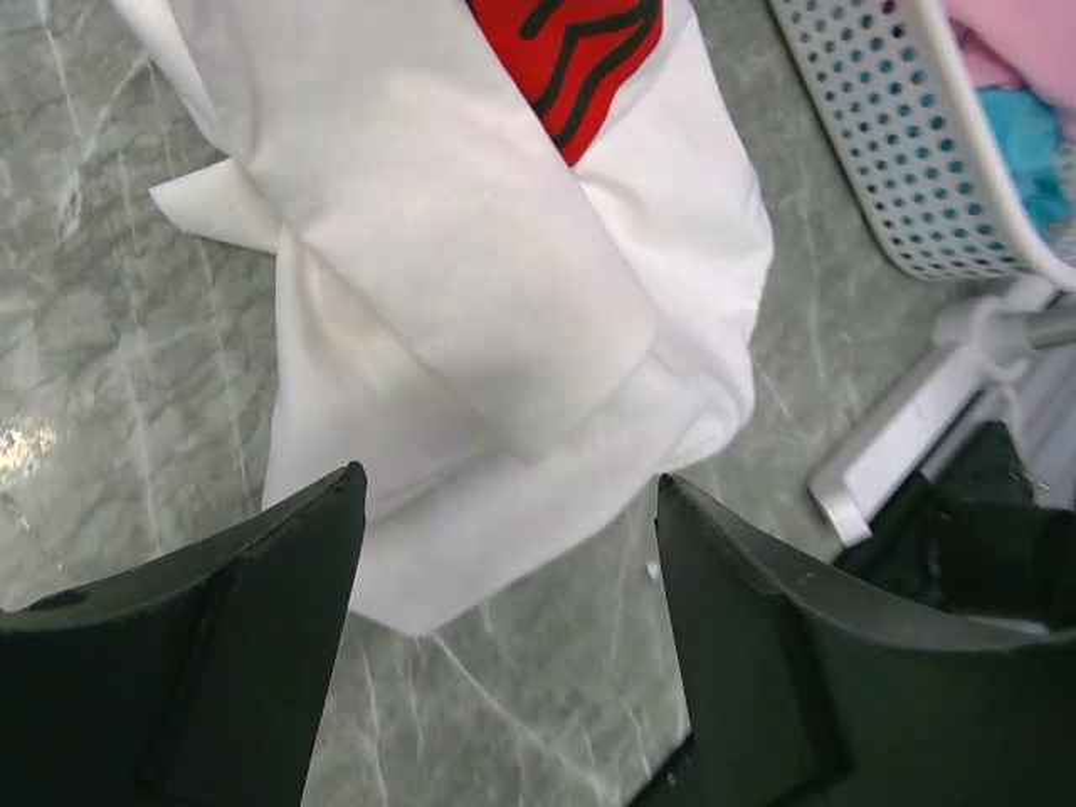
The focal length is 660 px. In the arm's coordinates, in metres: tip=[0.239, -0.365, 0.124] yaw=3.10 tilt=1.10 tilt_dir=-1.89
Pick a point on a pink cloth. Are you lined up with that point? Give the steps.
Pink cloth: pixel (1017, 42)
Going straight down, the gripper lands at: (382, 491)
Error right in the image ≈ 0.254 m
Error up in the image ≈ 0.207 m
Image right, in the arm's axes = (cos(yaw), sin(yaw)) = (cos(3.10), sin(3.10)) = (-0.999, 0.042)
Image up, in the arm's axes = (-sin(yaw), cos(yaw)) = (-0.042, -0.999)
Move = error right × image right + error up × image up = 0.254 × (-0.999, 0.042) + 0.207 × (-0.042, -0.999) = (-0.262, -0.196) m
New position = tip + move = (0.239, -0.365) + (-0.262, -0.196) = (-0.023, -0.561) m
Length of the move = √((-0.262)² + (-0.196)²) = 0.327 m
Lined up (within 0.02 m)? 0.327 ≥ 0.02, so no
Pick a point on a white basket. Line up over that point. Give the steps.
White basket: pixel (880, 63)
Going straight down, the gripper lands at: (382, 491)
Error right in the image ≈ 0.220 m
Error up in the image ≈ 0.213 m
Image right, in the arm's axes = (cos(yaw), sin(yaw)) = (cos(3.10), sin(3.10)) = (-0.999, 0.042)
Image up, in the arm's axes = (-sin(yaw), cos(yaw)) = (-0.042, -0.999)
Move = error right × image right + error up × image up = 0.220 × (-0.999, 0.042) + 0.213 × (-0.042, -0.999) = (-0.229, -0.204) m
New position = tip + move = (0.239, -0.365) + (-0.229, -0.204) = (0.010, -0.569) m
Length of the move = √((-0.229)² + (-0.204)²) = 0.307 m
Lined up before moving (within 0.02 m)? 0.307 ≥ 0.02, so no
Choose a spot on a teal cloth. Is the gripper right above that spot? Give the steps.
Teal cloth: pixel (1026, 125)
Going straight down, the gripper lands at: (382, 491)
Error right in the image ≈ 0.275 m
Error up in the image ≈ 0.178 m
Image right, in the arm's axes = (cos(yaw), sin(yaw)) = (cos(3.10), sin(3.10)) = (-0.999, 0.042)
Image up, in the arm's axes = (-sin(yaw), cos(yaw)) = (-0.042, -0.999)
Move = error right × image right + error up × image up = 0.275 × (-0.999, 0.042) + 0.178 × (-0.042, -0.999) = (-0.282, -0.166) m
New position = tip + move = (0.239, -0.365) + (-0.282, -0.166) = (-0.043, -0.531) m
Length of the move = √((-0.282)² + (-0.166)²) = 0.327 m
Lined up (within 0.02 m)? 0.327 ≥ 0.02, so no
